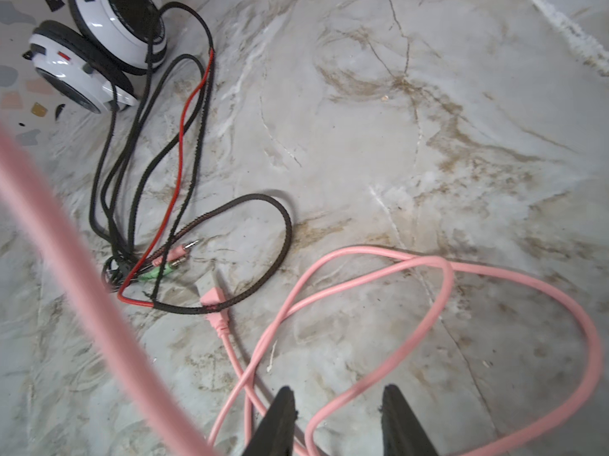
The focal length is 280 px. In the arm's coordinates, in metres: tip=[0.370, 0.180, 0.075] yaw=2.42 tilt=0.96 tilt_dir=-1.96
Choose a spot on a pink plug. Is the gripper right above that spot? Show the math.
Pink plug: at (212, 298)
Spot straight below the gripper: (385, 390)
Error right in the picture: about -0.121 m
Error up in the picture: about 0.055 m
Picture right, in the arm's axes = (cos(yaw), sin(yaw)) = (cos(2.42), sin(2.42)) = (-0.751, 0.661)
Picture up, in the arm's axes = (-sin(yaw), cos(yaw)) = (-0.661, -0.751)
Move = error right * picture right + error up * picture up = -0.121 * (-0.751, 0.661) + 0.055 * (-0.661, -0.751) = (0.055, -0.121) m
Target = tip + move = (0.370, 0.180) + (0.055, -0.121) = (0.425, 0.059) m
Length of the move = sqrt(0.055^2 + (-0.121)^2) = 0.133 m
Lined up (within 0.02 m)? 0.133 >= 0.02, so no
